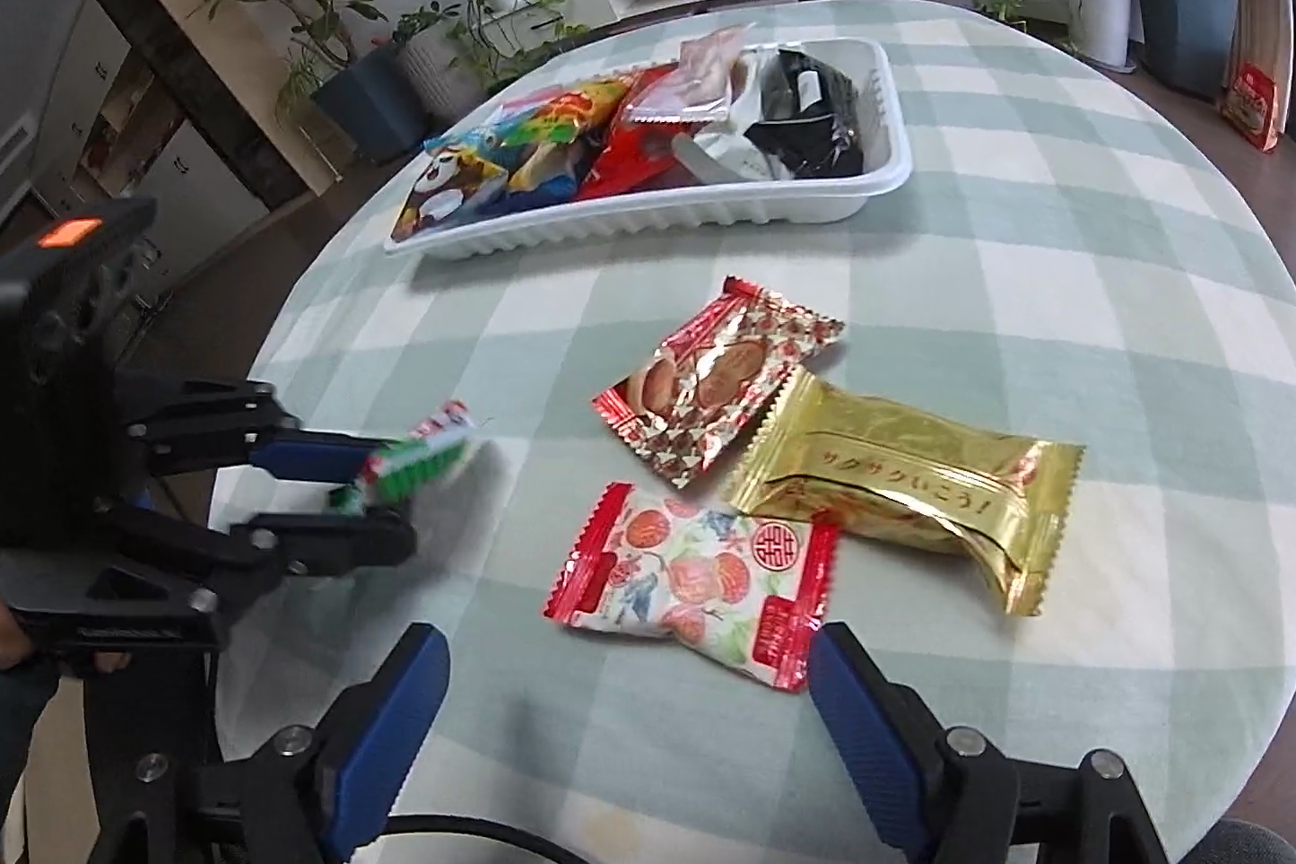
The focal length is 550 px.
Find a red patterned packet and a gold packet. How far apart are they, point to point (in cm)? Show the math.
Red patterned packet: at (655, 567), depth ≈ 13.8 cm
Gold packet: at (889, 470), depth ≈ 12.2 cm
Offset in the image plane ≈ 6.1 cm
Depth offset = 13.8 − 12.2 = 1.6 cm
Total distance = √(offset in the image plane² + depth offset²) = √(6.1² + 1.6²) = 6.3 cm
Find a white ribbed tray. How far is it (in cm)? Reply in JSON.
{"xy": [834, 198], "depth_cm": 16.8}
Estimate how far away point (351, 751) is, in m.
0.07
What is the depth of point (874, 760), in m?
0.07
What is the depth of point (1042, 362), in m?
0.13
